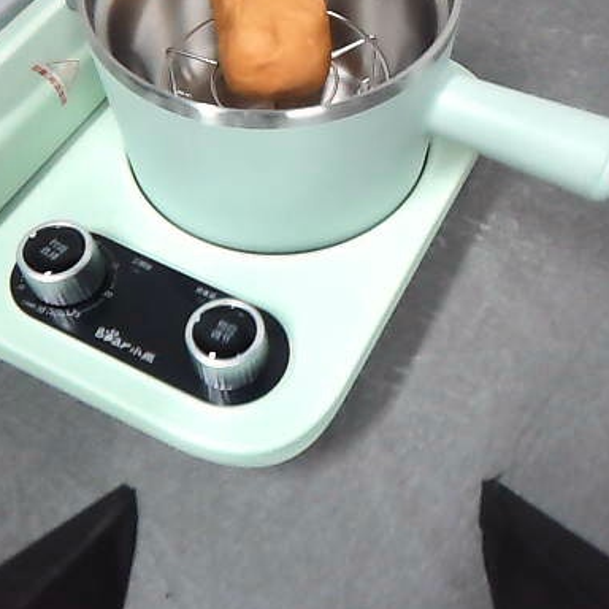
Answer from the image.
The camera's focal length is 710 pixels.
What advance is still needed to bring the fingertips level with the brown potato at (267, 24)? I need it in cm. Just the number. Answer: 21.9
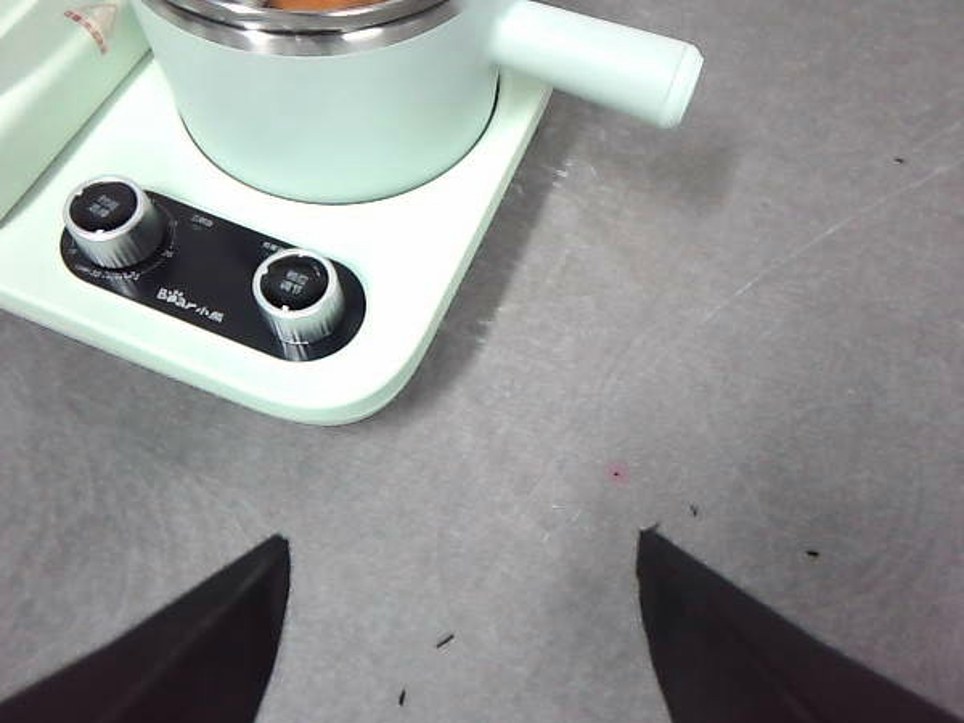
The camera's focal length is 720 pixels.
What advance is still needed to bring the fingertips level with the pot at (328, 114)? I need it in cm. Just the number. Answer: 18.9
